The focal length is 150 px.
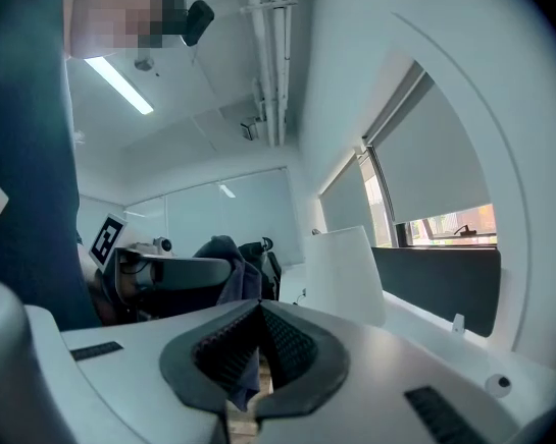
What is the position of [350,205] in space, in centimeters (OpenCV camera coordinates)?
(72.2, -16.9, 147.5)

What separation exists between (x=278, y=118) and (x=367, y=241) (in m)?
2.58

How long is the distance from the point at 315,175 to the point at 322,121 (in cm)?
82.5

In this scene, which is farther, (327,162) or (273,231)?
(273,231)

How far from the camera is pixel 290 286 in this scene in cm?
125.7

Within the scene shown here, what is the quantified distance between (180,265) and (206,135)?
128.08 inches

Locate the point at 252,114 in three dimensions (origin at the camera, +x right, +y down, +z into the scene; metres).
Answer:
(-0.485, -2.213, 2.780)

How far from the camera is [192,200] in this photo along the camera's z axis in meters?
2.79

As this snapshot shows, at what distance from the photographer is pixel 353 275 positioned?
22.3cm

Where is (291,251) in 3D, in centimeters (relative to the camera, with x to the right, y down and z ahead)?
(23.2, 50.1, 263.6)

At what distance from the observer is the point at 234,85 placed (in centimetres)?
212.6

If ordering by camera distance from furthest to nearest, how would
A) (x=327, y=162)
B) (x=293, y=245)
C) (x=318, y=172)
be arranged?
(x=293, y=245)
(x=318, y=172)
(x=327, y=162)

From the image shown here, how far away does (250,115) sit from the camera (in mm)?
2781

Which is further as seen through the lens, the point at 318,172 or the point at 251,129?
the point at 251,129

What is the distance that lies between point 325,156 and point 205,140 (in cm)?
262.7

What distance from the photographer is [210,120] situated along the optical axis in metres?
2.85

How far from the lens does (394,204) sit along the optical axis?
0.93 m

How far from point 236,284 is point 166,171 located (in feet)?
12.45

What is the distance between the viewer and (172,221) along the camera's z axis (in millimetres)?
2746

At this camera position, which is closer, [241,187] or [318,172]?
[318,172]

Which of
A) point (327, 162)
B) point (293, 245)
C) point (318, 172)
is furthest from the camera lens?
point (293, 245)

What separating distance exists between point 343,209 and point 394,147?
941 mm

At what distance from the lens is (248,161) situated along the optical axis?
9.321ft
